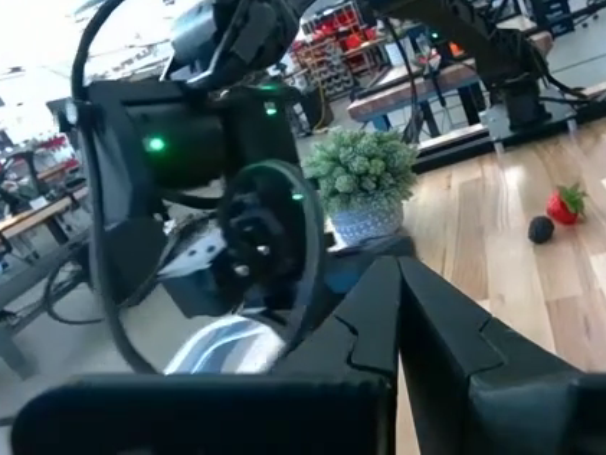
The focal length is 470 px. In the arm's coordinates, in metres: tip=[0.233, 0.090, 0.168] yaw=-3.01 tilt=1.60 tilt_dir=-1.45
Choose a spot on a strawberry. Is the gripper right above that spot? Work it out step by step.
Strawberry: pixel (567, 197)
Where the gripper would land: below the image
Offset right in the image: about 0.139 m
Offset up in the image: about 0.330 m
Image right, in the arm's axes = (cos(yaw), sin(yaw)) = (cos(-3.01), sin(-3.01)) = (-0.991, -0.131)
Image up, in the arm's axes = (-sin(yaw), cos(yaw)) = (0.131, -0.991)
Move = offset right * image right + offset up * image up = 0.139 * (-0.991, -0.131) + 0.330 * (0.131, -0.991) = (-0.095, -0.345) m
Target = tip + move = (0.233, 0.090) + (-0.095, -0.345) = (0.138, -0.255) m
Length of the move = sqrt((-0.095)^2 + (-0.345)^2) = 0.358 m
Lined up (within 0.02 m)? 0.358 >= 0.02, so no
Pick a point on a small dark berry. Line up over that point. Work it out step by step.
Small dark berry: pixel (541, 225)
Where the gripper would land: below the image
Offset right in the image: about 0.105 m
Offset up in the image: about 0.315 m
Image right, in the arm's axes = (cos(yaw), sin(yaw)) = (cos(-3.01), sin(-3.01)) = (-0.991, -0.131)
Image up, in the arm's axes = (-sin(yaw), cos(yaw)) = (0.131, -0.991)
Move = offset right * image right + offset up * image up = 0.105 * (-0.991, -0.131) + 0.315 * (0.131, -0.991) = (-0.063, -0.326) m
Target = tip + move = (0.233, 0.090) + (-0.063, -0.326) = (0.170, -0.236) m
Length of the move = sqrt((-0.063)^2 + (-0.326)^2) = 0.332 m
Lined up before the move (within 0.02 m)? 0.332 >= 0.02, so no
